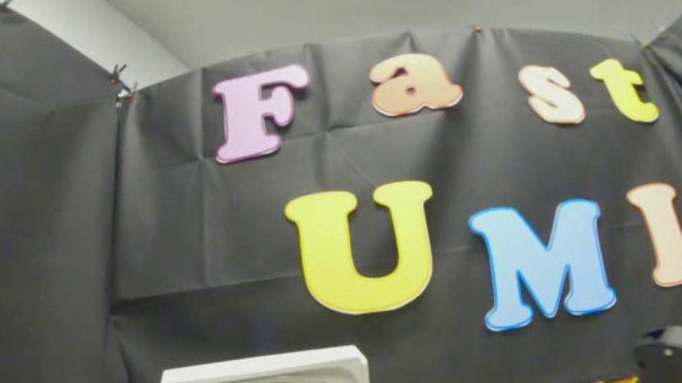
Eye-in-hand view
The spot at (156, 27) and the spot at (614, 375): which one is nearer to the camera? Answer in a sentence.

Between the spot at (156, 27) and the spot at (614, 375), the lens is nearest to the spot at (614, 375).

The spot at (182, 49) and the spot at (594, 234): which one is nearer to the camera? Answer in a sentence.

Between the spot at (182, 49) and the spot at (594, 234), the lens is nearest to the spot at (594, 234).

The spot at (125, 132) and the spot at (456, 337): which one is nearer to the camera? Answer in a sentence.

Between the spot at (125, 132) and the spot at (456, 337), the lens is nearest to the spot at (456, 337).

Please report the distance between the lens and the spot at (125, 149). Answer in a sentence.

The estimated depth of the spot at (125, 149) from the camera is 110.0cm.

distance from the spot at (156, 27) to the spot at (125, 132)? Answer in a sentence.

The spot at (156, 27) and the spot at (125, 132) sit about 175.0cm from each other.

How far apart are the spot at (125, 149) and the spot at (182, 49) in real space, point to point? Answer in a sentence.

The real-world distance between the spot at (125, 149) and the spot at (182, 49) is approximately 192.2cm.

